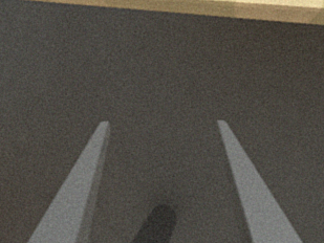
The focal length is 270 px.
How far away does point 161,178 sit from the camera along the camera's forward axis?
88.7 centimetres

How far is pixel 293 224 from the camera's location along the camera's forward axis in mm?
810

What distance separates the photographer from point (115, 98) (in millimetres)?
896

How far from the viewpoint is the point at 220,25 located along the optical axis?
802 millimetres

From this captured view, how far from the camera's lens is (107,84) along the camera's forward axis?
899 millimetres

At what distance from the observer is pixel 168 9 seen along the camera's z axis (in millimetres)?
203
